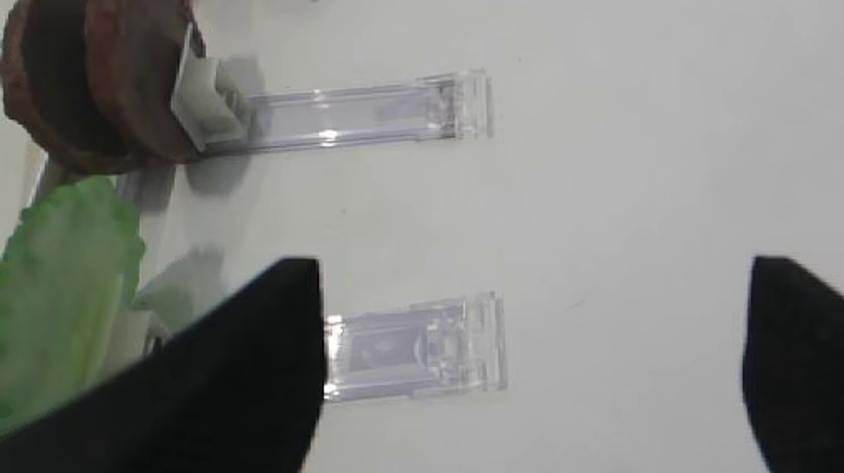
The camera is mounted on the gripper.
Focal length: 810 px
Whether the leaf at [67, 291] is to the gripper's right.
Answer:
no
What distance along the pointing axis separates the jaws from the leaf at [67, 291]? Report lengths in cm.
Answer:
13.9
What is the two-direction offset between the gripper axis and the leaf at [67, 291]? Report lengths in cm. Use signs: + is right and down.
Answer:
(-16.0, 8.3)
